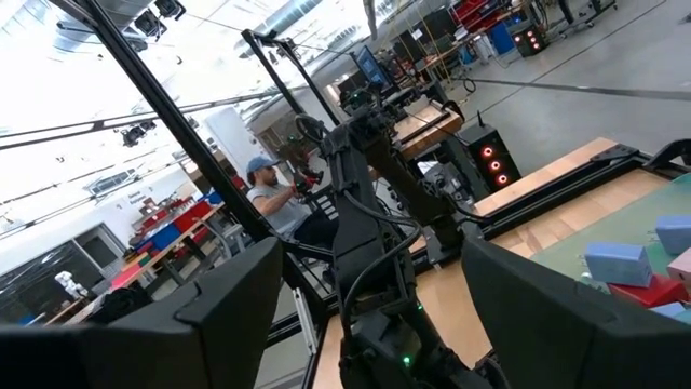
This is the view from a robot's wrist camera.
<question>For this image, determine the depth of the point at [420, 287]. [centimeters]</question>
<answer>72 cm</answer>
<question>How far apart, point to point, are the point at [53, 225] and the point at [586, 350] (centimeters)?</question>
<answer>554 cm</answer>
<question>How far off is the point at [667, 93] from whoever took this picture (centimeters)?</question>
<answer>239 cm</answer>
